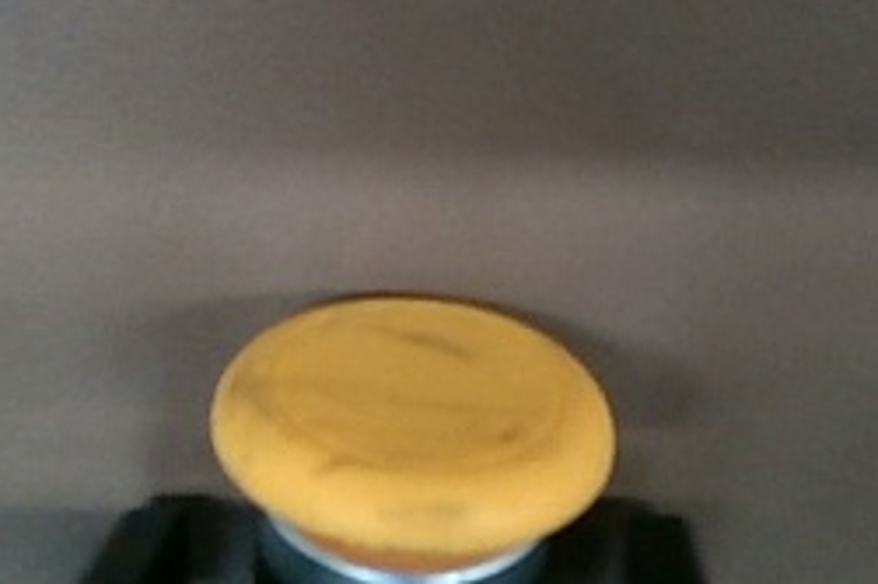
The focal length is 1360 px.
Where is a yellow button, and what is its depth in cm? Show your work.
Pixel: (421, 438)
Edges: (211, 435), (613, 435)
Apparent size = 613 - 211 = 402 px
Real size ≈ 3.8 cm
Depth = focal length · real size / apparent size = 1360 · 3.8 / 402 = 12.9 cm
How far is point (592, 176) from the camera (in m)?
0.141
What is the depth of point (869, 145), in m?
0.141
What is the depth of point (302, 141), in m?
0.140
